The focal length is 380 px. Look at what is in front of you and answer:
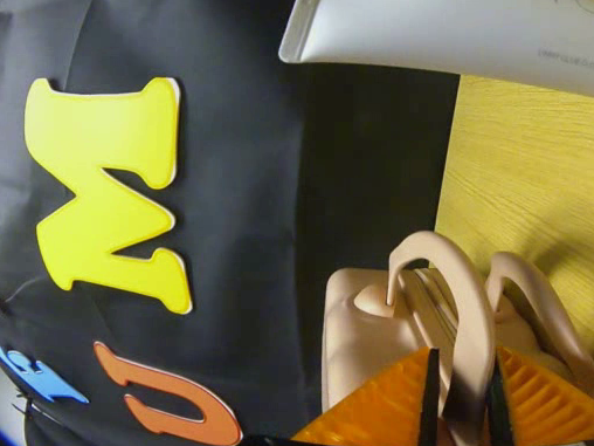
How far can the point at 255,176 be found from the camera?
417 mm

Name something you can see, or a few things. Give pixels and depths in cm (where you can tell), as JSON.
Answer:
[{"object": "suitcase", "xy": [372, 328]}, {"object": "tube", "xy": [489, 23], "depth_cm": 7.7}]

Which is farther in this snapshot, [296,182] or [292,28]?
[296,182]

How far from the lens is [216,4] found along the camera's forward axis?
0.368m

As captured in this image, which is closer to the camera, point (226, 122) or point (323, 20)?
point (323, 20)

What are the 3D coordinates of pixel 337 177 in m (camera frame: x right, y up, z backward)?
(0.044, 0.057, -0.407)

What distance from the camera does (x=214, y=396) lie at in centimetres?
55.6

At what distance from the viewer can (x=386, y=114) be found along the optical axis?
38.3cm

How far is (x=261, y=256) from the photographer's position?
1.465 feet

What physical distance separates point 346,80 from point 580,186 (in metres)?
0.282

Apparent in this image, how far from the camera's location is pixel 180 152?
427 mm

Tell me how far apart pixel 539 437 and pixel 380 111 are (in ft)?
1.249

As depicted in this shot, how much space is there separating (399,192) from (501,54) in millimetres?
333

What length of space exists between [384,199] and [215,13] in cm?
32.5

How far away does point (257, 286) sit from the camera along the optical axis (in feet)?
1.512

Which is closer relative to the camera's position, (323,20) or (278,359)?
(323,20)

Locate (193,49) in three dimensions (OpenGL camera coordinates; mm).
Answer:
(-145, 215, -389)

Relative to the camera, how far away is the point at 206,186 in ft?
1.419
